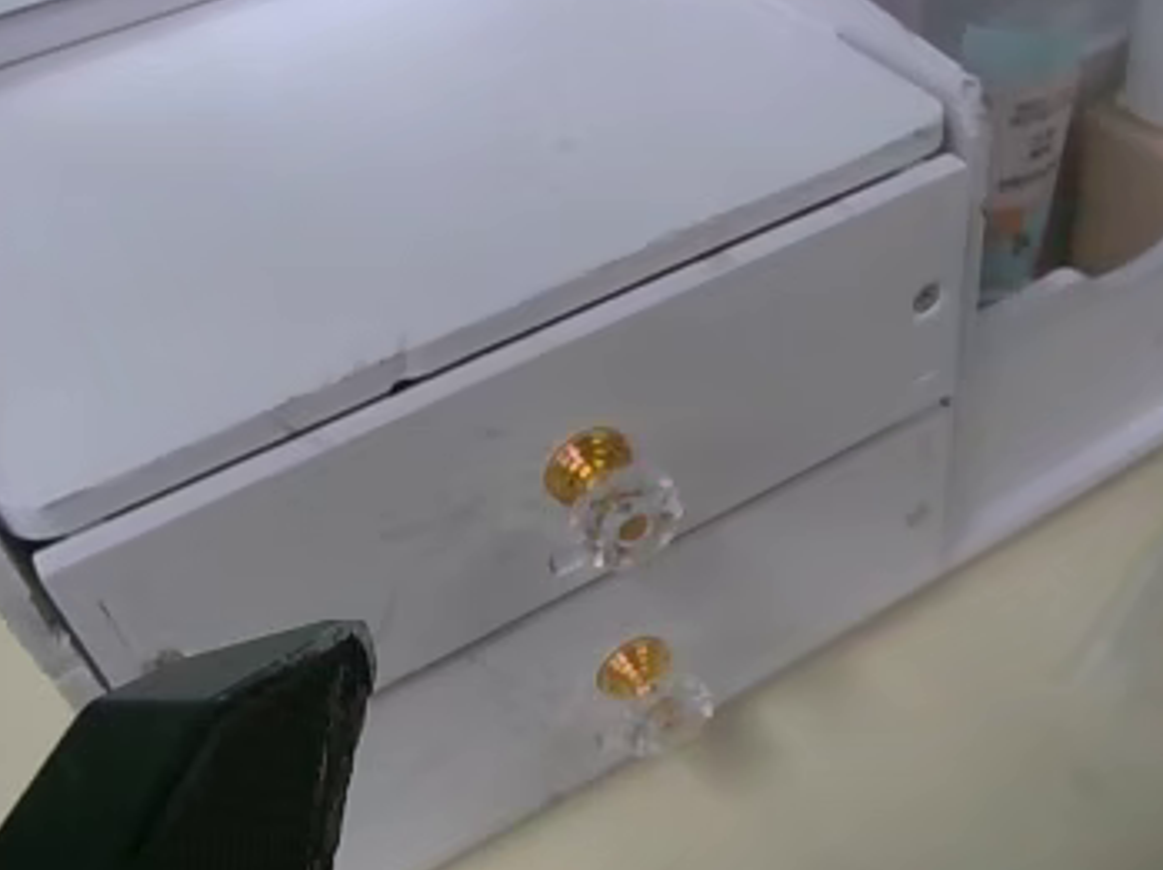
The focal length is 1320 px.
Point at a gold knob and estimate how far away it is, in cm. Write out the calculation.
Location: (591, 451)
Edges: (548, 486), (622, 435)
Apparent span = √((622 - 548)² + (486 - 435)²) = 90 px
True span ≈ 1.4 cm
Distance = focal length × true span / apparent span = 1320 × 1.4 / 90 = 20.5 cm
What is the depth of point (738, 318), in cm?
21.1
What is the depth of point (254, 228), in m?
0.22
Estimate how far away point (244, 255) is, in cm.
21.1
